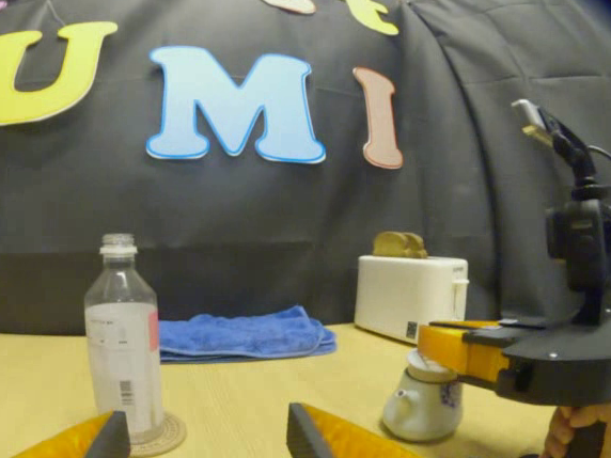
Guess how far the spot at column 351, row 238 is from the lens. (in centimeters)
I'd estimate 80 centimeters.
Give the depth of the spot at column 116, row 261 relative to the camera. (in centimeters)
About 26 centimeters from the camera.
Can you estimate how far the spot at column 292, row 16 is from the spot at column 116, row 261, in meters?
Approximately 0.93 meters.
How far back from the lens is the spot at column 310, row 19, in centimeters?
Around 84 centimeters.
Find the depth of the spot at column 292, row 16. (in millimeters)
Maybe 812 millimeters.
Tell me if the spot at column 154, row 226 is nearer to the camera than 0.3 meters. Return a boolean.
false
